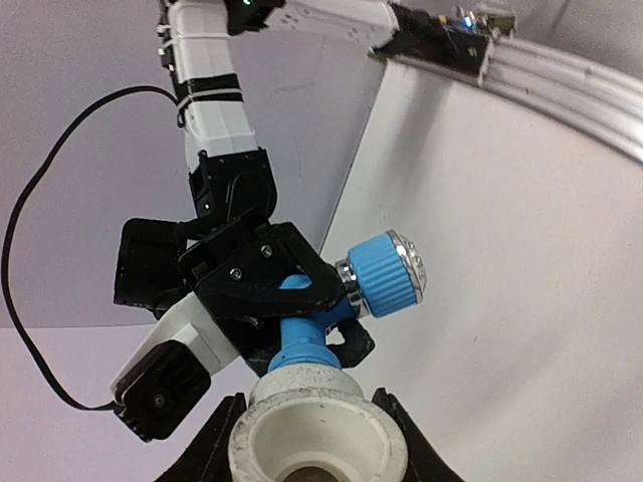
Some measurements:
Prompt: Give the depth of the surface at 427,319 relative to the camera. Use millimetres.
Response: 585 mm.

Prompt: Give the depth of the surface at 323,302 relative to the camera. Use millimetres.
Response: 136 mm.

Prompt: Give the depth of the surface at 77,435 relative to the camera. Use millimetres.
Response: 494 mm.

